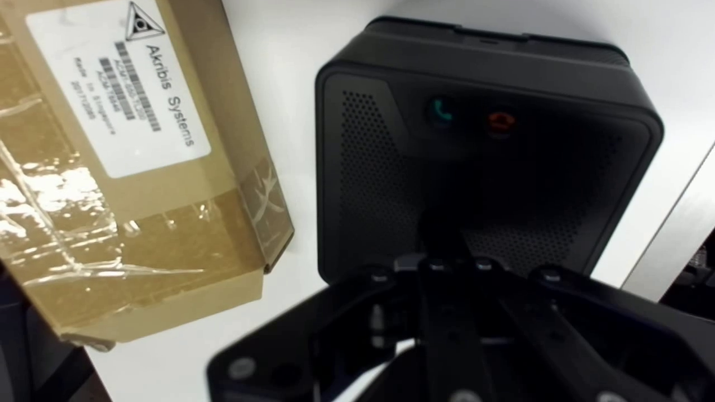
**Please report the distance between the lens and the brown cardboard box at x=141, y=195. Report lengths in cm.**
20.7

